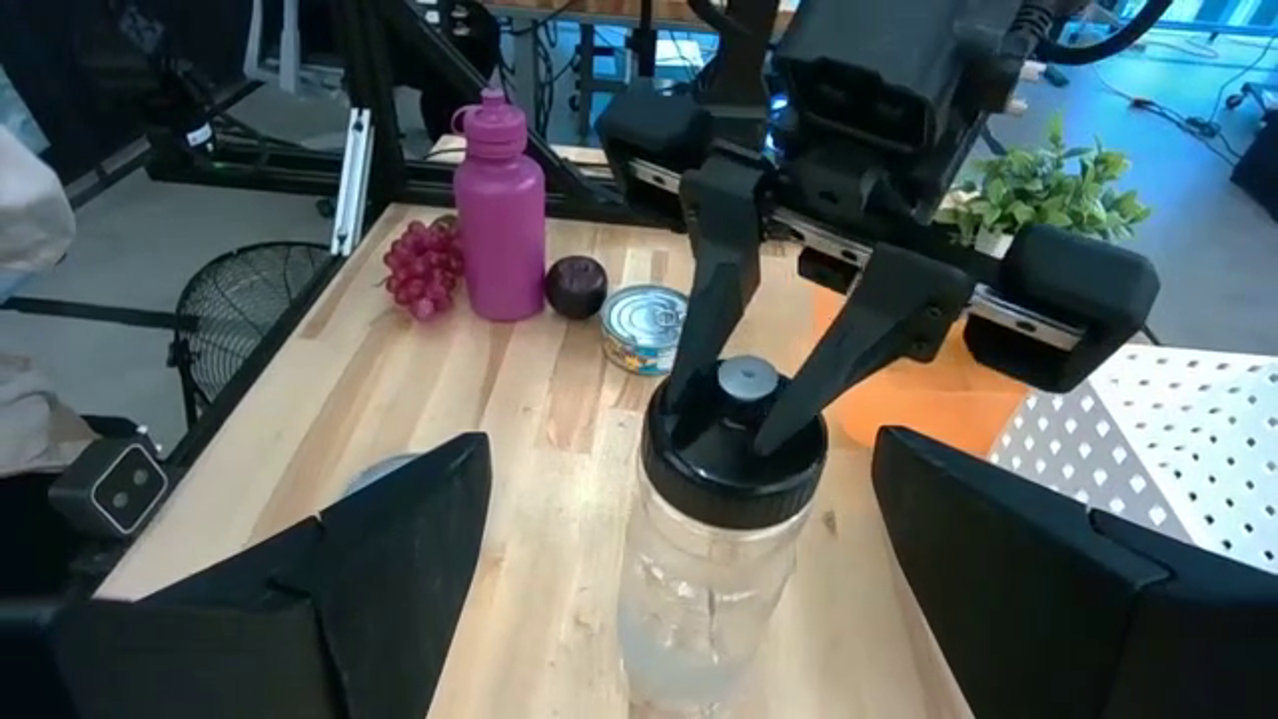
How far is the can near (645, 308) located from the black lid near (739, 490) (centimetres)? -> Just about 35.6 centimetres.
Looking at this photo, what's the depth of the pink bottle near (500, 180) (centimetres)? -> It's roughly 50.6 centimetres from the lens.
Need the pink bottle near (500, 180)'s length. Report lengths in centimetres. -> My estimate is 19.3 centimetres.
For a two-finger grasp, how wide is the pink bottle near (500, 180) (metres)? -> Close to 0.068 metres.
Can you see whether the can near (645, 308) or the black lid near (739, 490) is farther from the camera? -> The can, I'd say.
